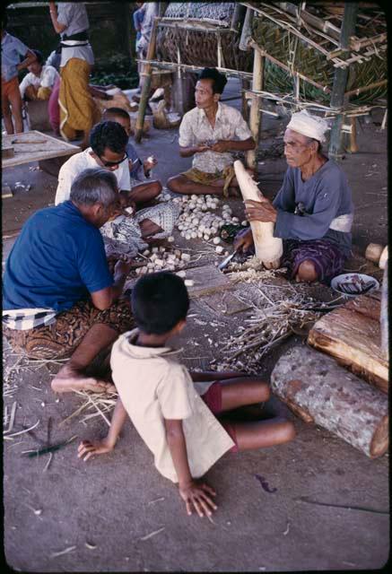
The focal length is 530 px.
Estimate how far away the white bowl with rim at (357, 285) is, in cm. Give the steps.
Endpoints: (331, 288), (377, 280)
Actual size ≈ 29.2 cm
Apparent size = sqrt((377 - 331)^2 + (288 - 280)^2) = 47 px
Distance = focal length * actual size / apparent size = 530 * 29.2 / 47 = 329.3 cm
